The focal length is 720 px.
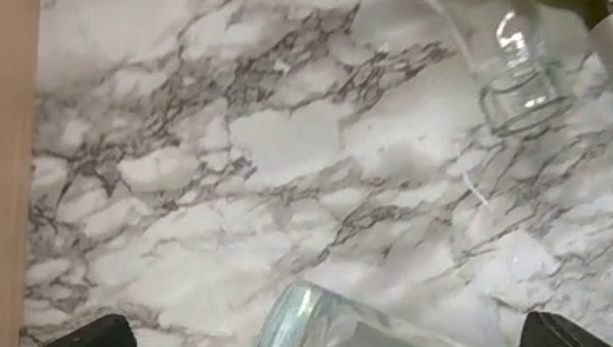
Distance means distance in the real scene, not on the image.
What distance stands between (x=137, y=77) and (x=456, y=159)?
172mm

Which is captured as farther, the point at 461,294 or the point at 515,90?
the point at 461,294

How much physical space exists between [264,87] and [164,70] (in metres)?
0.053

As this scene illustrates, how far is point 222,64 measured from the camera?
0.392 m

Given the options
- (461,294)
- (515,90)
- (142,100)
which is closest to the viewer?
(515,90)

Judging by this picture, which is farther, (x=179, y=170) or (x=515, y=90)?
(x=179, y=170)

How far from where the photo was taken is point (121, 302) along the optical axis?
364mm

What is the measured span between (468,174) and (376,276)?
72 mm

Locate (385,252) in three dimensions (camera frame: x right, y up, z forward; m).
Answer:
(0.040, -0.041, 0.366)

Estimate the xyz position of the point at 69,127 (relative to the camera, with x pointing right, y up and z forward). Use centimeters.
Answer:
(-12.1, 2.3, 38.6)

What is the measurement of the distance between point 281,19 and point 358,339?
175 millimetres

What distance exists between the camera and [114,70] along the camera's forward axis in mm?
392

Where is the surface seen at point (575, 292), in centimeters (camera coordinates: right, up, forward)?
(13.8, -6.1, 35.9)

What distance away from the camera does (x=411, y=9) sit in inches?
15.62

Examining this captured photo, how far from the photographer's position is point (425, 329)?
1.161 ft

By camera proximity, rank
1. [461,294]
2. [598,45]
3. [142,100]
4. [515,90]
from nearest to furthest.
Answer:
[515,90]
[598,45]
[461,294]
[142,100]

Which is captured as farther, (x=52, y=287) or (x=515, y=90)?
(x=52, y=287)

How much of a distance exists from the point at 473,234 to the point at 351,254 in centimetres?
6.4

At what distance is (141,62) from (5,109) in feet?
0.238

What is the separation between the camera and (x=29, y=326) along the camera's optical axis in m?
0.363

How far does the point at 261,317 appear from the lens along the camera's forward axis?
1.181ft

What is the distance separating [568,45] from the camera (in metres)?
0.390

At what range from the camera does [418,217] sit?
37.0 centimetres
